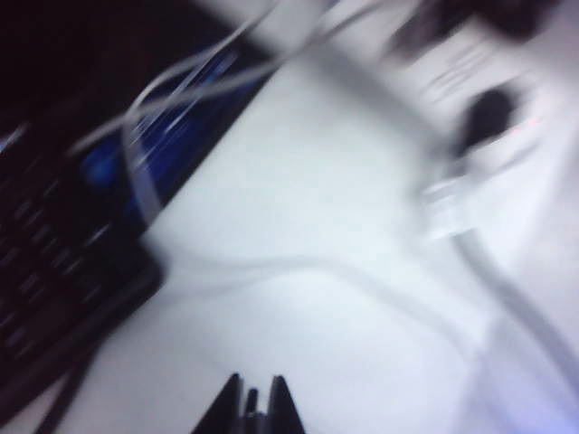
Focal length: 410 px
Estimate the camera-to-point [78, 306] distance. 0.219 m
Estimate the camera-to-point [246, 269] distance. 0.257 m
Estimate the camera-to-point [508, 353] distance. 0.254 m
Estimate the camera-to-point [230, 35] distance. 0.302 m
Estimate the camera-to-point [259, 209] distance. 0.271 m
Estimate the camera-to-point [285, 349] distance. 0.242 m
